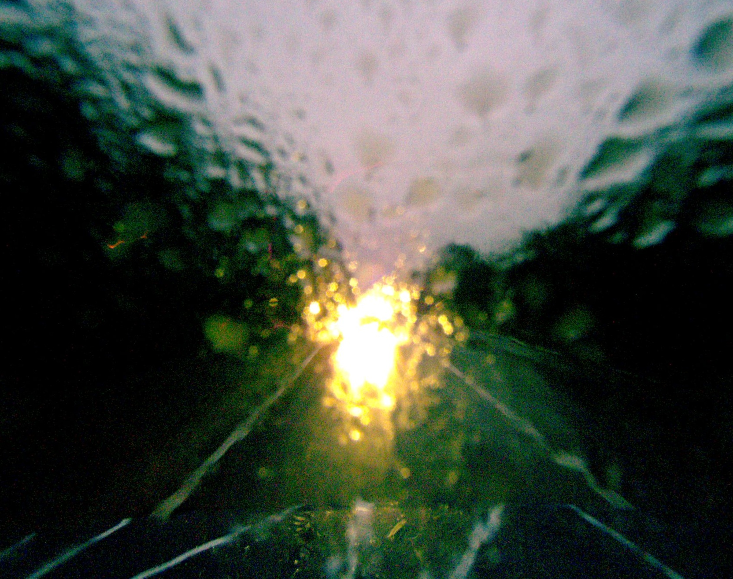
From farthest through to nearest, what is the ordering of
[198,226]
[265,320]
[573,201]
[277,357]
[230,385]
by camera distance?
[265,320] > [573,201] > [198,226] > [277,357] > [230,385]

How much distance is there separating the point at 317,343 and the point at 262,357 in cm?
319

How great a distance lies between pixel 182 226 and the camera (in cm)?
1979

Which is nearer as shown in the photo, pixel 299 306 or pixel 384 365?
pixel 384 365

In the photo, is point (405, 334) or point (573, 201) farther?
point (573, 201)

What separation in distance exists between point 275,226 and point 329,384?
31.9 meters

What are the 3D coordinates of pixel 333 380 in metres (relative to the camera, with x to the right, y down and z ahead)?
(-0.69, 1.90, 8.30)

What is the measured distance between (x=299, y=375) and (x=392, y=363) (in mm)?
2457

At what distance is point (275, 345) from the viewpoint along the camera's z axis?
16.4 m

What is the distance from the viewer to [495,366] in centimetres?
949

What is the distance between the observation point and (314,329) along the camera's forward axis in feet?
82.4

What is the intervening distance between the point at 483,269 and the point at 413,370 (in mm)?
50115

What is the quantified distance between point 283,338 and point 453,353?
406 inches

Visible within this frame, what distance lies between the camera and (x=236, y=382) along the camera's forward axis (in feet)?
29.5

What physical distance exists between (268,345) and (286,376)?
763 cm

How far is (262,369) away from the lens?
1053cm

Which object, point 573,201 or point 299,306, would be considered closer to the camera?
point 573,201

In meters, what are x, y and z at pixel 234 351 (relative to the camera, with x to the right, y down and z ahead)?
(-5.05, 2.37, 15.23)

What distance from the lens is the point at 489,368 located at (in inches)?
362

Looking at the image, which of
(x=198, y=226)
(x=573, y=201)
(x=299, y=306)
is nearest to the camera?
(x=198, y=226)

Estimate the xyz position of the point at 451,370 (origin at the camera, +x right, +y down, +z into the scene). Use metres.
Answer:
(1.91, 1.83, 9.00)

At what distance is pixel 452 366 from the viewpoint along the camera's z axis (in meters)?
9.41

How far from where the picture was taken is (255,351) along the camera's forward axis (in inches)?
575
